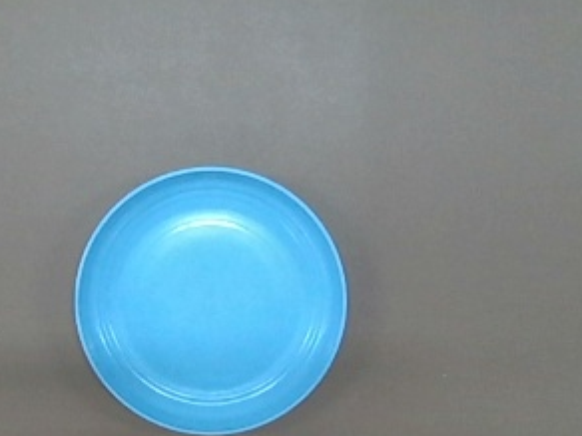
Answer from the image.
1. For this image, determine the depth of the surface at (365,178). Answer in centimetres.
59.0 centimetres
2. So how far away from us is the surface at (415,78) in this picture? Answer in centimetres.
59.2 centimetres
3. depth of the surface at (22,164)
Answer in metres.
0.558 metres
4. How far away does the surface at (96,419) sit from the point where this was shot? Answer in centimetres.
57.0 centimetres
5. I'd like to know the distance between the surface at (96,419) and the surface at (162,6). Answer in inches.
12.2 inches
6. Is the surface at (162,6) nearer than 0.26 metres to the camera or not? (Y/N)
N
